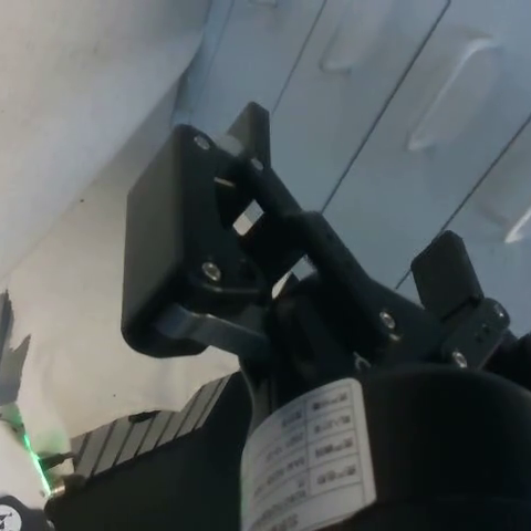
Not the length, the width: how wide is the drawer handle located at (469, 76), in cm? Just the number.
2.5
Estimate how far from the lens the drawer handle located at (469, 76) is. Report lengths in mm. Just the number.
356
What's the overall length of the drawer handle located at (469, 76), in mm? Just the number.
59
